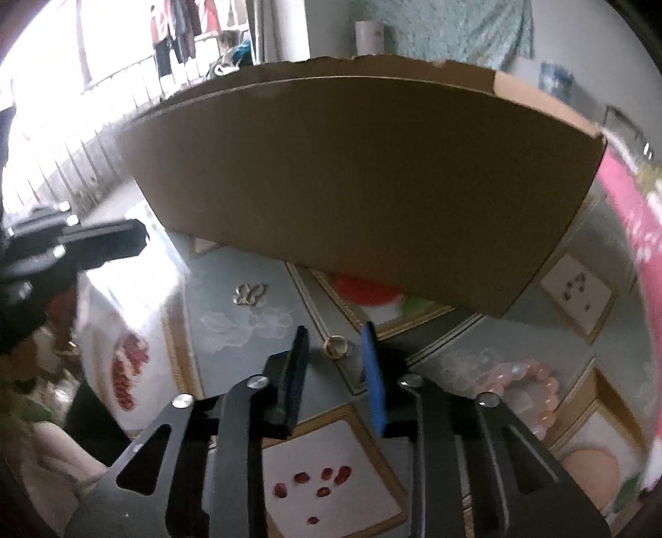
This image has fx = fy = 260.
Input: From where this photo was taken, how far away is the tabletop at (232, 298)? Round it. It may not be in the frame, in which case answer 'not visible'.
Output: 15 cm
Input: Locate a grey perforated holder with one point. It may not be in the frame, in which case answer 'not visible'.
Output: not visible
